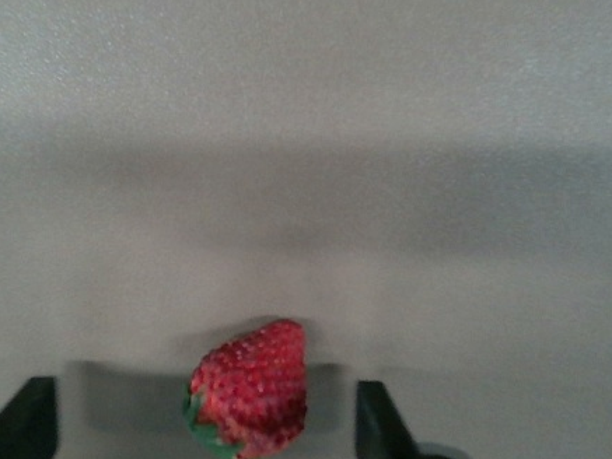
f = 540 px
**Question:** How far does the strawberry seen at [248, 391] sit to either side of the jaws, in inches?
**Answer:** I'd say 0.4 in to the right.

